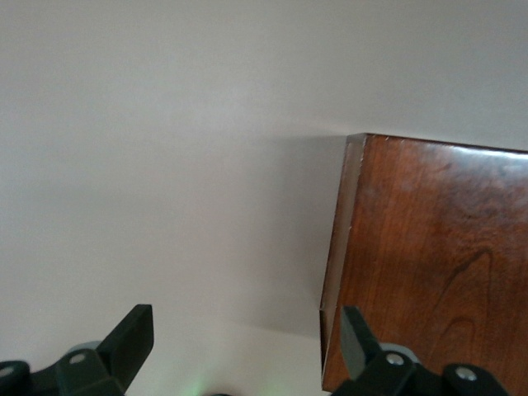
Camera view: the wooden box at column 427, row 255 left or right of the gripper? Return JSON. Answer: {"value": "right"}
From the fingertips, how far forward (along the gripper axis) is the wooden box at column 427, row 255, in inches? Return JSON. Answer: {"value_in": 8.4}
